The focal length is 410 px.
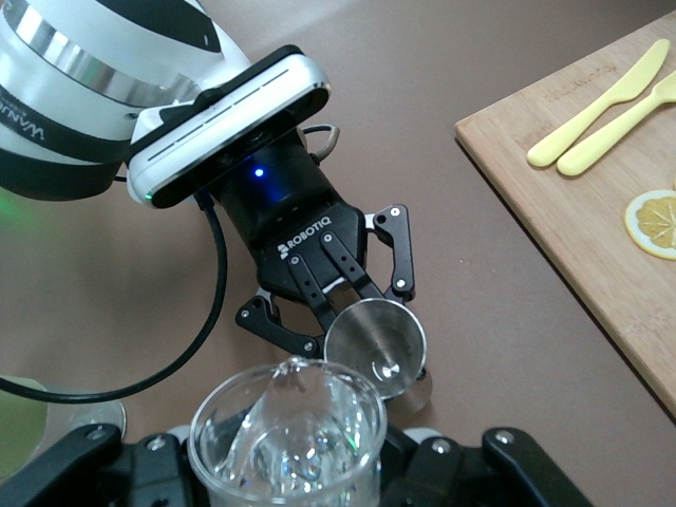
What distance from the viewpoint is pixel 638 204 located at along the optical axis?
31.6 centimetres

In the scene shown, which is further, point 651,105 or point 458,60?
point 458,60

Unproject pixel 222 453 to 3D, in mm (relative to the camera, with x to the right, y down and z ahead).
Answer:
(-32, 53, 109)

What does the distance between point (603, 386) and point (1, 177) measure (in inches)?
17.65

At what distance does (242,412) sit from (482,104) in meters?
0.41

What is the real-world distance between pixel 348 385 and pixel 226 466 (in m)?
0.04

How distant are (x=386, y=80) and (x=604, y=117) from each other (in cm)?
23.4

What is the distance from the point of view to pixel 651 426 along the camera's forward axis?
10.74 inches

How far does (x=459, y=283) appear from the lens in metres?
0.35

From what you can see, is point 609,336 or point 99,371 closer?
point 609,336

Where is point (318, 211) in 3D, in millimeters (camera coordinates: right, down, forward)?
(-15, -30, 277)

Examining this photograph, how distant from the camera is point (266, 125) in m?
0.23

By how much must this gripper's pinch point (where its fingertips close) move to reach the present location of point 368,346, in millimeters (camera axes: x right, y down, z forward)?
(25, -11, 56)

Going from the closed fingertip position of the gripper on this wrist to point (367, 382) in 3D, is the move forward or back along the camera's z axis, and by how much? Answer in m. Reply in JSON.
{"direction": "back", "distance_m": 0.034}

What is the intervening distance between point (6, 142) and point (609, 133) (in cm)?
45.2

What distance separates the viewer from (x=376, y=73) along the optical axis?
49.0 cm

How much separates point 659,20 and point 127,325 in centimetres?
61.3

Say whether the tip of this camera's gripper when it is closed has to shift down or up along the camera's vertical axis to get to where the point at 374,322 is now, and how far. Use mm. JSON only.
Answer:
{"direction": "up", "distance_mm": 24}

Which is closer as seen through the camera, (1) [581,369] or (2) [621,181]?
(1) [581,369]

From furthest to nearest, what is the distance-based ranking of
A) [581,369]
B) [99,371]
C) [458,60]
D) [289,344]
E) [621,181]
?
[458,60] > [99,371] > [621,181] > [581,369] > [289,344]

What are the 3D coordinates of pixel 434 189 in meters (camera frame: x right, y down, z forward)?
(0.092, -0.064, 0.399)

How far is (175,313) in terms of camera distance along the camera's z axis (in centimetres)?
42.4

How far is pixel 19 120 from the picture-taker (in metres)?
0.26

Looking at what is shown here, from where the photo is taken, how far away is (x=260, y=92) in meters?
0.22

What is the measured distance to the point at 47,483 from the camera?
0.09m

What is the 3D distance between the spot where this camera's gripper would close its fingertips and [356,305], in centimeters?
6.0

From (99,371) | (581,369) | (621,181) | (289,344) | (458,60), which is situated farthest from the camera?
(458,60)
